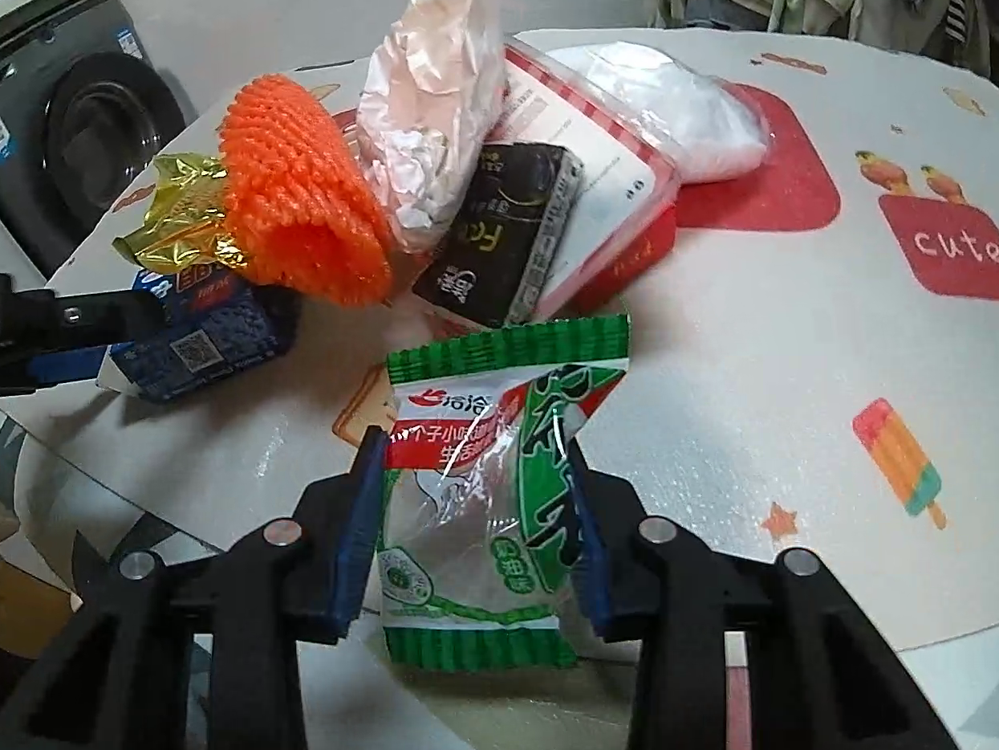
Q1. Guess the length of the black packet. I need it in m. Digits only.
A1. 0.064

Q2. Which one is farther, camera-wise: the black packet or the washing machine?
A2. washing machine

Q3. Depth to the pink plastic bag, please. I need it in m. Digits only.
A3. 0.168

